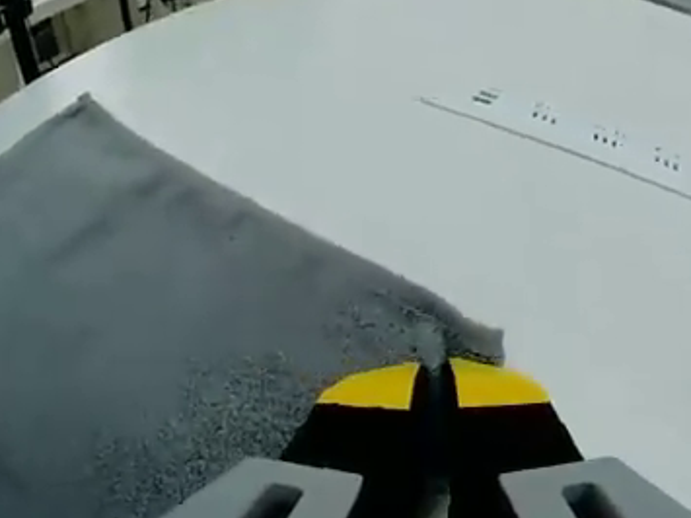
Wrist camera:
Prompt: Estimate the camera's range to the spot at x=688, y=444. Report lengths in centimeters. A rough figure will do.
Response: Estimated at 9 cm.

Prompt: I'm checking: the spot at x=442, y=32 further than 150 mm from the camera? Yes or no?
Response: yes

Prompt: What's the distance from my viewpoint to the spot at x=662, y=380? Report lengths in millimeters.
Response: Roughly 110 mm from the viewpoint.

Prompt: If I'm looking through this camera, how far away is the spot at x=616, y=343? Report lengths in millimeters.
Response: The depth is 124 mm.

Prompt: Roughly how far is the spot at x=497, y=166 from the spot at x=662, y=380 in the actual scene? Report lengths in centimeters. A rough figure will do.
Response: Around 13 cm, point to point.

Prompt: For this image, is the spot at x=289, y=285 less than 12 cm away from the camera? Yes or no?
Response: no

